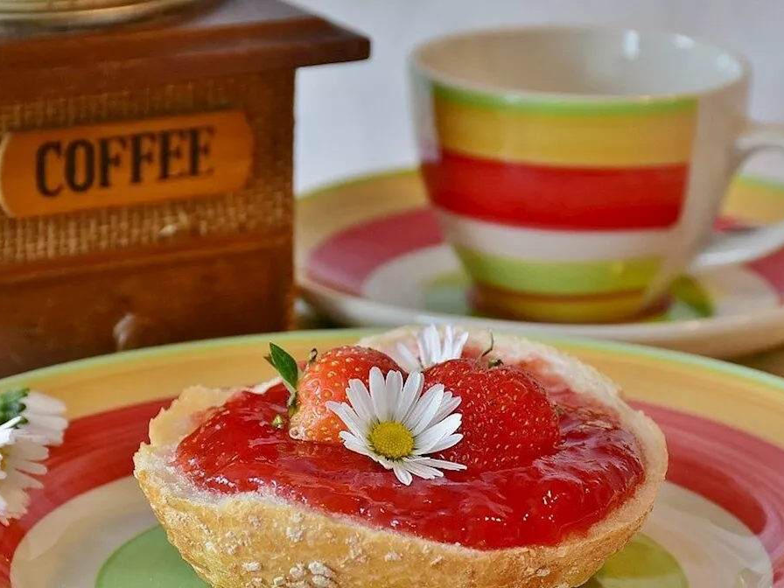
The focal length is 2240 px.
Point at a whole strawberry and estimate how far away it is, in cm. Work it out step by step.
Position in the image: (496, 413)
Edge pixels: (437, 364), (544, 452)
Size in pixels = sqrt((544 - 437)^2 + (452 - 364)^2) = 139 px
True size ≈ 2.5 cm
Distance from the camera = focal length * true size / size in pixels = 2240 * 2.5 / 139 = 40.3 cm
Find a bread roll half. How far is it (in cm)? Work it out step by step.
Position in the image: (363, 548)
Edge pixels: (162, 521), (659, 485)
Size in pixels = sqrt((659 - 162)^2 + (521 - 485)^2) = 498 px
True size ≈ 8.8 cm
Distance from the camera = focal length * true size / size in pixels = 2240 * 8.8 / 498 = 39.6 cm
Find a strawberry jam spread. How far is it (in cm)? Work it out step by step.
Position in the image: (423, 502)
Edge pixels: (178, 458), (631, 492)
Size in pixels = sqrt((631 - 178)^2 + (492 - 458)^2) = 454 px
True size ≈ 8.1 cm
Distance from the camera = focal length * true size / size in pixels = 2240 * 8.1 / 454 = 40.0 cm
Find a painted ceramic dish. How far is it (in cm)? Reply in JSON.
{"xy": [703, 309], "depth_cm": 56.2}
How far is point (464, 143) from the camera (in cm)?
53.5
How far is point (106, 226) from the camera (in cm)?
48.6
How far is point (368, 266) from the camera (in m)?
0.58
